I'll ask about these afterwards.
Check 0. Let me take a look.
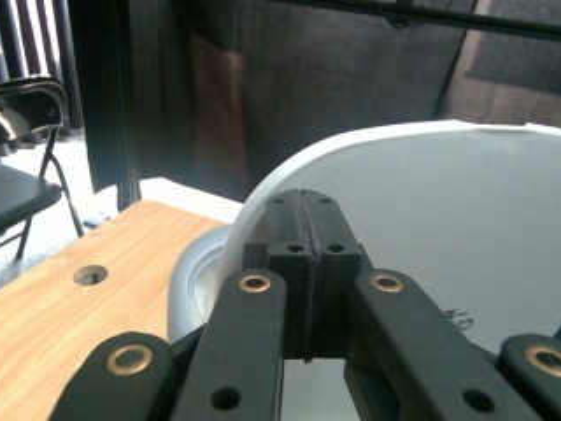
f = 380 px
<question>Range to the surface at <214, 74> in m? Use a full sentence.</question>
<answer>Measured from the camera, the surface at <214, 74> is 1.48 m away.</answer>
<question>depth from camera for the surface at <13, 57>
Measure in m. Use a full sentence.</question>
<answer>The depth at the surface at <13, 57> is 1.92 m.</answer>
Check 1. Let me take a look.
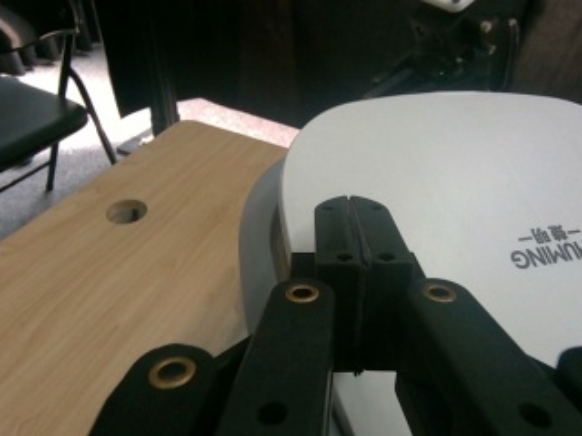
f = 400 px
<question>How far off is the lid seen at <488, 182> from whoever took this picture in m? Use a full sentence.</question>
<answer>Measured from the camera, the lid seen at <488, 182> is 0.17 m away.</answer>
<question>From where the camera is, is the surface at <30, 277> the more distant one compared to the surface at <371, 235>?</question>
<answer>yes</answer>
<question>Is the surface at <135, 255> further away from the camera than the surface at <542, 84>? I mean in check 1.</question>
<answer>no</answer>
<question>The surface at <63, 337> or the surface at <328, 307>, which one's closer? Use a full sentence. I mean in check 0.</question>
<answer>Between the surface at <328, 307> and the surface at <63, 337>, the one more in the foreground is the surface at <328, 307>.</answer>
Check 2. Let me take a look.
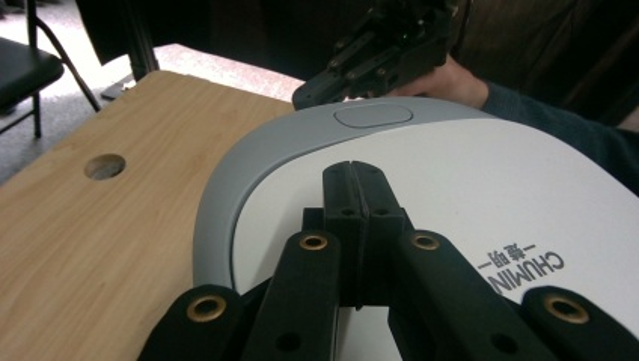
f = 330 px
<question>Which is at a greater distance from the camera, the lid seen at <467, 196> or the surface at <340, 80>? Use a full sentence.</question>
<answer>Of the lid seen at <467, 196> and the surface at <340, 80>, the camera is farther from the surface at <340, 80>.</answer>
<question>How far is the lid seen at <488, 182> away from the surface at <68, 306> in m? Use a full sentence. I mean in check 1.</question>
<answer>A string stretched from the lid seen at <488, 182> to the surface at <68, 306> would measure 0.40 m.</answer>
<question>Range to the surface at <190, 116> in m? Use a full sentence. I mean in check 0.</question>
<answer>The distance between the camera and the surface at <190, 116> comes out to 1.61 m.</answer>
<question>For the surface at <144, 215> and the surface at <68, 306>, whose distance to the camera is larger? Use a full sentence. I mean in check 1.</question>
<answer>Depth comparison of the surface at <144, 215> and the surface at <68, 306>: the farther is the surface at <144, 215>.</answer>
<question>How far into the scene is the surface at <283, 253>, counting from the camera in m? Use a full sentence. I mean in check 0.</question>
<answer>The surface at <283, 253> has a depth from the camera of 0.08 m.</answer>
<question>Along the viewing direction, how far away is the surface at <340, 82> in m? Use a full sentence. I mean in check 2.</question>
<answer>The surface at <340, 82> has a depth from the camera of 0.25 m.</answer>
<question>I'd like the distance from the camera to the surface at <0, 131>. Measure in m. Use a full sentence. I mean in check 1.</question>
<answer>Measured from the camera, the surface at <0, 131> is 0.92 m away.</answer>
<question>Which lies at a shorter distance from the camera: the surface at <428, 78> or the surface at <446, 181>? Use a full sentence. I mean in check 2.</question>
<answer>Comparing the surface at <428, 78> and the surface at <446, 181>, the smaller distance from the camera belongs to the surface at <446, 181>.</answer>
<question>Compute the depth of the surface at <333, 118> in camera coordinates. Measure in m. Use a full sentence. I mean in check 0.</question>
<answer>The estimated depth of the surface at <333, 118> from the camera is 1.39 m.</answer>
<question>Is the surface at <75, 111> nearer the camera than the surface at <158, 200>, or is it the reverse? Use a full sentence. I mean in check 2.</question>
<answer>Comparing the surface at <75, 111> with the surface at <158, 200>, the nearer to the camera is the surface at <158, 200>.</answer>
